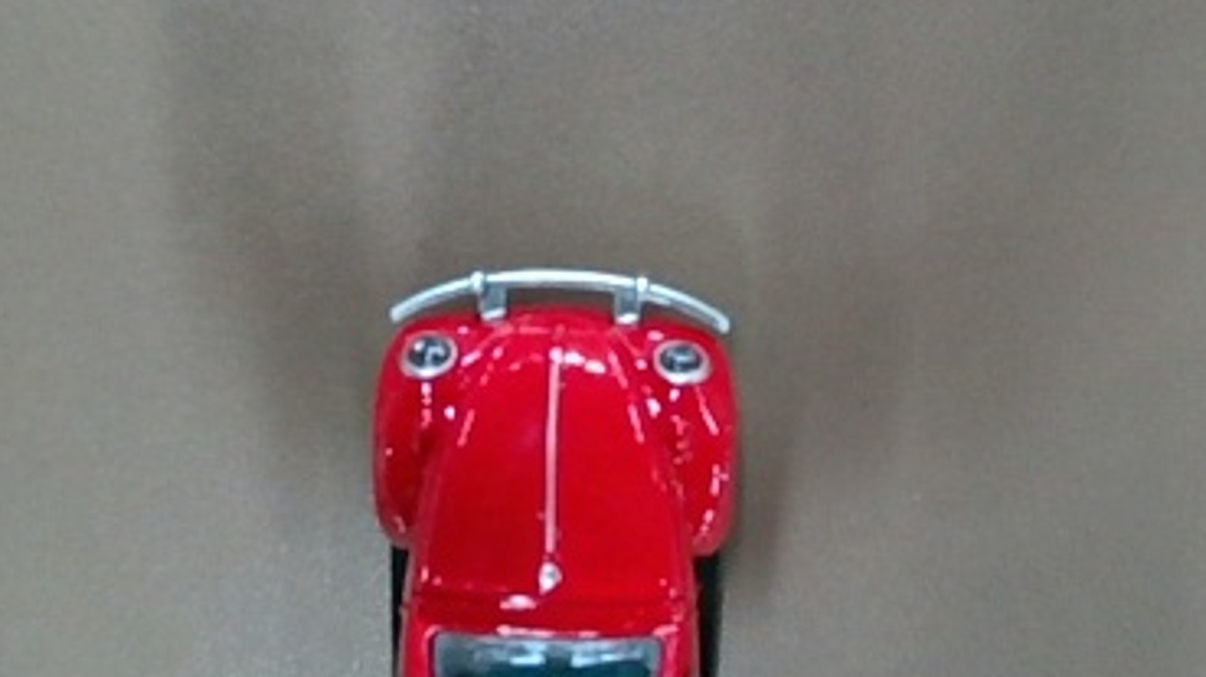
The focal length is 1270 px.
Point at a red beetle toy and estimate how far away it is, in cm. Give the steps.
Location: (557, 436)
Opposite edges: (397, 660), (701, 660)
Span in the image = 701 − 397 = 304 px
Real span ≈ 3.4 cm
Depth = focal length × real span / span in the image = 1270 × 3.4 / 304 = 14.2 cm
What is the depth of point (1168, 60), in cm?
16.7
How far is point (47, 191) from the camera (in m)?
0.168
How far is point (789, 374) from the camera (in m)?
0.174
